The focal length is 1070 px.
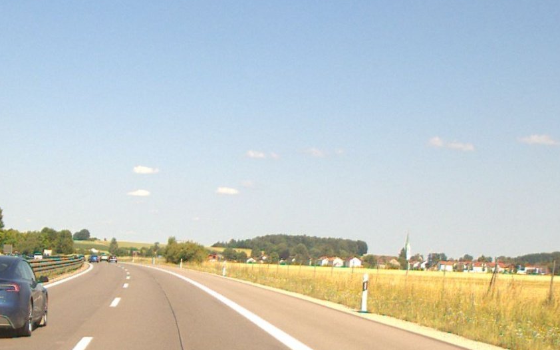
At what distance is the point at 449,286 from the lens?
3497 cm

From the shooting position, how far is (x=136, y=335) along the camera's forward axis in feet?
65.1

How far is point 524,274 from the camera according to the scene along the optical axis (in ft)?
95.6

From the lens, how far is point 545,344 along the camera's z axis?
18741 mm

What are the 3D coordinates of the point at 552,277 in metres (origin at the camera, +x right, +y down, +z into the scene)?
(6.64, 2.41, 26.71)

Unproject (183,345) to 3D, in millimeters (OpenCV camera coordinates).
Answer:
(-1620, 2733, 17886)

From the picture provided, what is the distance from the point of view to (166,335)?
2000cm

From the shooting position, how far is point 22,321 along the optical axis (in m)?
18.2

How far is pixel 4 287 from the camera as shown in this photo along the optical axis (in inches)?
660

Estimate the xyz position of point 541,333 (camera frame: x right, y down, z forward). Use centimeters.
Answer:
(529, 307, 2214)

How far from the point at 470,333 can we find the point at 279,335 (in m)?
4.34

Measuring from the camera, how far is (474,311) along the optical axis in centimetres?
2745

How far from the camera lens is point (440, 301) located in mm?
32125
